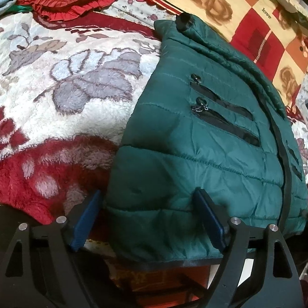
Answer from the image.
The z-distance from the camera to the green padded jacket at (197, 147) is 11.7 cm.
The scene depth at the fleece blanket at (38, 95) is 11.6 cm.
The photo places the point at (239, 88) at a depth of 19.9 cm.
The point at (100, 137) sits 11.7 cm from the camera.
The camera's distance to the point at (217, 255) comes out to 9.8 cm.
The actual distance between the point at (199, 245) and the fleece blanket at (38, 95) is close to 21.6 cm.
